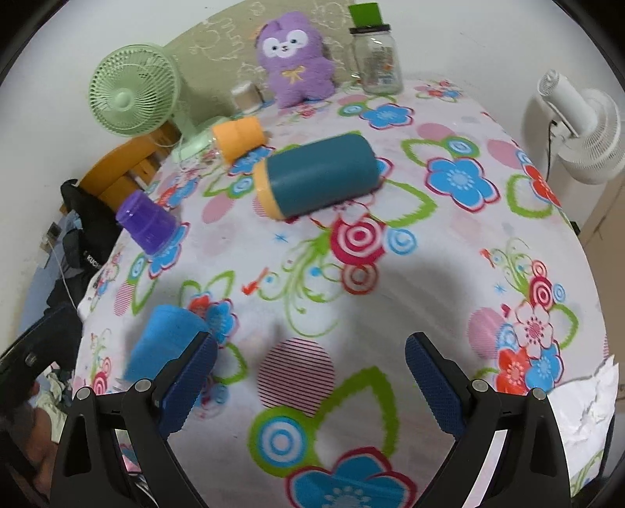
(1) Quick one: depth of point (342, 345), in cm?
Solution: About 16.0cm
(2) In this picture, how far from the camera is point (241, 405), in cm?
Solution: About 15.7cm
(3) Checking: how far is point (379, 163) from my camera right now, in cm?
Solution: About 24.2cm
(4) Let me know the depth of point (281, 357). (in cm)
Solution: About 16.9cm
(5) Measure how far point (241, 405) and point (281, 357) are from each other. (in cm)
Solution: About 5.2cm
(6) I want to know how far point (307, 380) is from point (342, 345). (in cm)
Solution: About 3.5cm
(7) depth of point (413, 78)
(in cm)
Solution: About 36.4cm
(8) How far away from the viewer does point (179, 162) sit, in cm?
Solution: About 44.8cm
